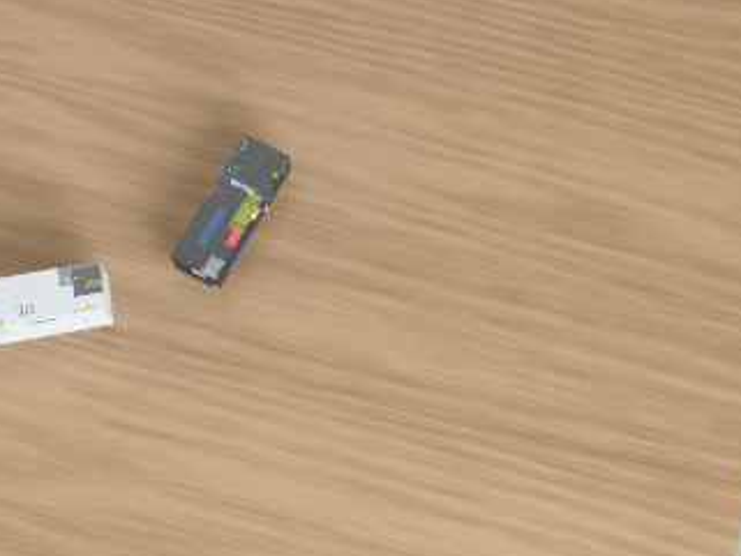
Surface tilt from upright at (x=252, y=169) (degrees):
90°
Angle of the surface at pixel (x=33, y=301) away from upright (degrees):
90°
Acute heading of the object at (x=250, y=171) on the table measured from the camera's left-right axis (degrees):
62°
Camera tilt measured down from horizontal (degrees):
71°
